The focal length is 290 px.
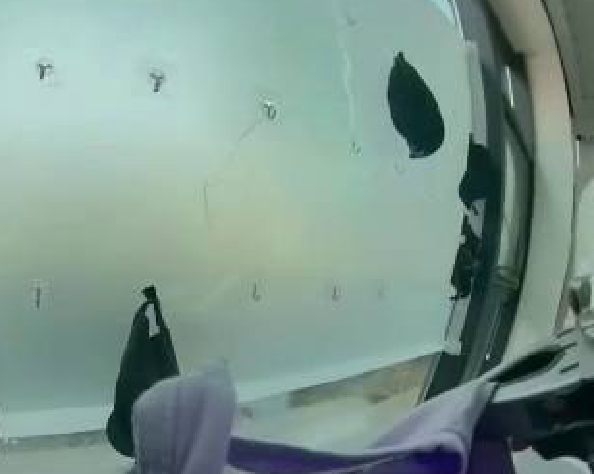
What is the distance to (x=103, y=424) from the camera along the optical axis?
31.3 cm

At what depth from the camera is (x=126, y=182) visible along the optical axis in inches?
13.74

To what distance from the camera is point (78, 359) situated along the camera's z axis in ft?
0.969

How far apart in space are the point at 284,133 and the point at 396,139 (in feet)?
1.168

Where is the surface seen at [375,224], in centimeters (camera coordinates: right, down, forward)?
(17.7, -3.1, 72.7)

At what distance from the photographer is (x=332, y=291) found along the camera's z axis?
25.42 inches

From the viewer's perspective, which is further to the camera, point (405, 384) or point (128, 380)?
point (405, 384)

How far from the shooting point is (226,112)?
453 mm

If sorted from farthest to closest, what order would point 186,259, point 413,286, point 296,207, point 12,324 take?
point 413,286 > point 296,207 > point 186,259 > point 12,324

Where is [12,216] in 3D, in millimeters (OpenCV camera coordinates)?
(-325, -49, 246)

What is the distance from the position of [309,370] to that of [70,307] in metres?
0.517

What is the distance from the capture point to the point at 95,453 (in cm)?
31.6

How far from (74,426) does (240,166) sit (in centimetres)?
49.3

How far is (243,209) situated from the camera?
1.571ft

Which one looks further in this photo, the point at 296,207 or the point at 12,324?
the point at 296,207

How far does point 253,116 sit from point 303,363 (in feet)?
1.594

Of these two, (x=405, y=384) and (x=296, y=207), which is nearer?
(x=296, y=207)

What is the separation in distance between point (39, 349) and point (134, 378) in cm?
14.2

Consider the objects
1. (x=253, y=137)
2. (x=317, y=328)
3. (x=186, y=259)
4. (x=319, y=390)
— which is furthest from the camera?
(x=319, y=390)

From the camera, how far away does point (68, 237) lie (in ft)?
0.967

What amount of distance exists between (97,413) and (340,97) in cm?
73.6

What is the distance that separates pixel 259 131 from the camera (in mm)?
496

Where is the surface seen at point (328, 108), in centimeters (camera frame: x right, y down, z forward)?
(7.1, -24.7, 60.7)
